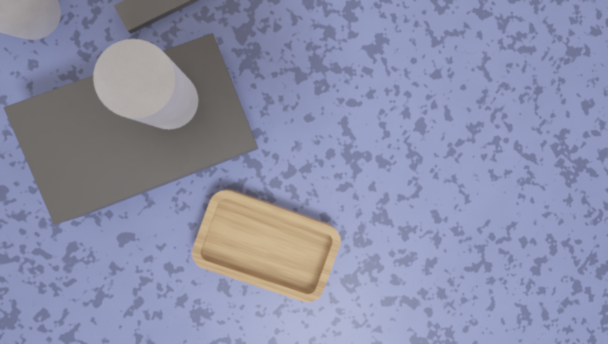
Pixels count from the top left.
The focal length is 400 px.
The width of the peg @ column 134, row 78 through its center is 0.035 m.
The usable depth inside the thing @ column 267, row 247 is 0.008 m.
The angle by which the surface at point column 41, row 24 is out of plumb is 7°.
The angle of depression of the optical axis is 84°.
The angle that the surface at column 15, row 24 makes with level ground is 86°.
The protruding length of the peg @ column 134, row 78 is 0.062 m.
